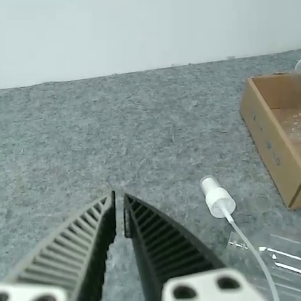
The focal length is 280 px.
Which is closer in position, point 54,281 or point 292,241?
point 54,281

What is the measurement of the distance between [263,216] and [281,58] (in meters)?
0.383

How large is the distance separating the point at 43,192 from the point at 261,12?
1.693 feet

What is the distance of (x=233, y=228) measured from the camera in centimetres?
31.9

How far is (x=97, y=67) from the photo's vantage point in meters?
0.594

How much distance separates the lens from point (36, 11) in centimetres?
51.3

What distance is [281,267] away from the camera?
0.912ft

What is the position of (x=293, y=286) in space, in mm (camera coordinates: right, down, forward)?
(133, 127, 265)

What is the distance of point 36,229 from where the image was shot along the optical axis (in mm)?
330

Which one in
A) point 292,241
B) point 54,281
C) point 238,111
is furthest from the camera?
point 238,111

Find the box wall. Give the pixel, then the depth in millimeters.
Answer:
(272,151), 346 millimeters

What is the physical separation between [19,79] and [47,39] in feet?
0.349

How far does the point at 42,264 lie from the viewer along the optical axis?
87 millimetres

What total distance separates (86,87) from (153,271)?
0.497 metres

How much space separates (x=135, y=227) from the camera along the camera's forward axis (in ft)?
0.354

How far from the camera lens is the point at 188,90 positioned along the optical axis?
514mm

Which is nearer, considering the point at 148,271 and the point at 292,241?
the point at 148,271

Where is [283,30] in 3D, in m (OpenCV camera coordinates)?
(0.271, -0.245, 0.588)
